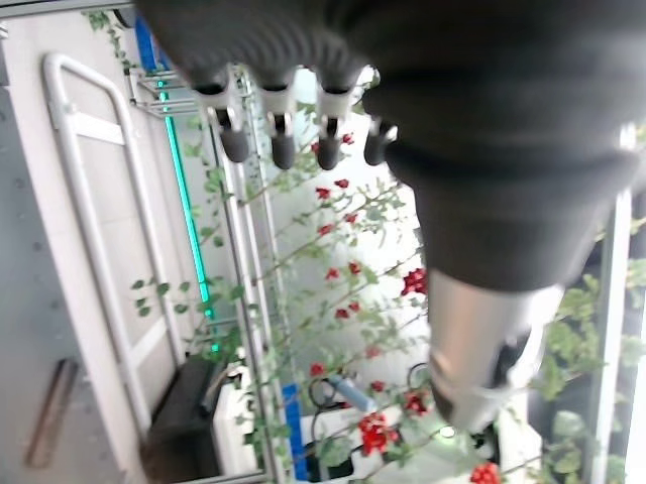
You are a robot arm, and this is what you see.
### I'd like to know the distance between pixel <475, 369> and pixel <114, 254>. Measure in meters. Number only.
1.556

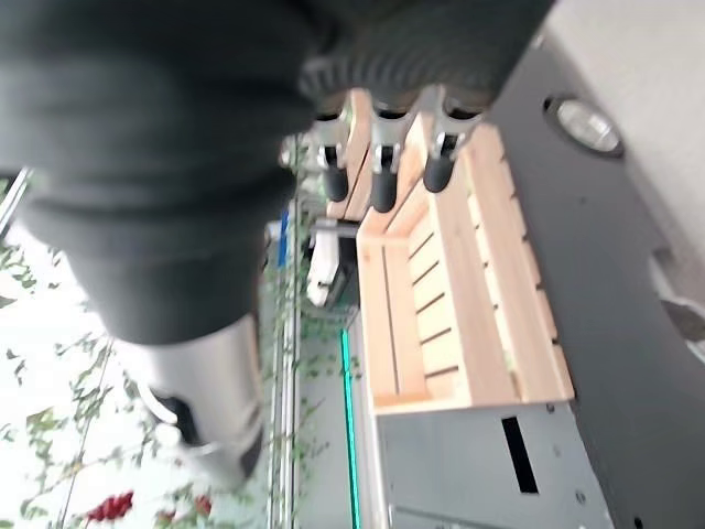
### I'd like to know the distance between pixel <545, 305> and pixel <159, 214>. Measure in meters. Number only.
0.490

